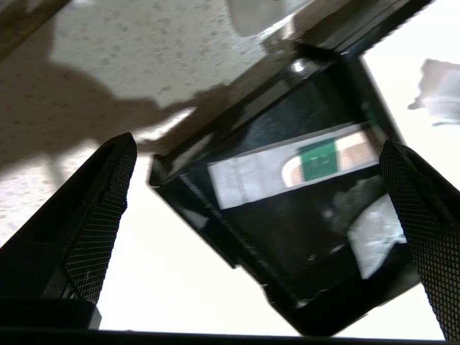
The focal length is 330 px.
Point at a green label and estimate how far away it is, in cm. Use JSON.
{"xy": [316, 153], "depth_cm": 24.2}
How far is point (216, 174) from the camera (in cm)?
23.8
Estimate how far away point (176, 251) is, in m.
0.272
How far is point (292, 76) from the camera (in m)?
0.202
